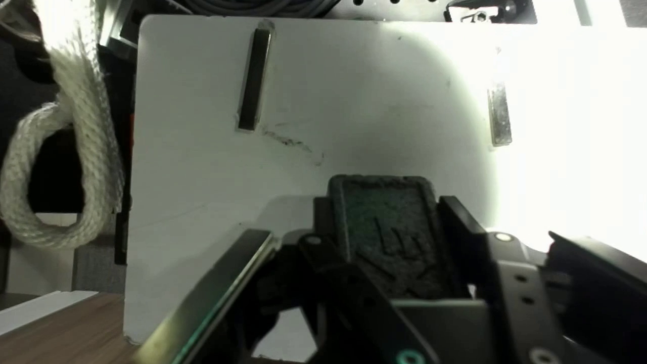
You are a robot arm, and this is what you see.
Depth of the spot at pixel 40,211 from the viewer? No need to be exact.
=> approx. 29 cm
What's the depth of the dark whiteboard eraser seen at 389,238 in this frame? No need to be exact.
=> approx. 15 cm
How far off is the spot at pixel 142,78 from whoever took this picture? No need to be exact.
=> approx. 22 cm
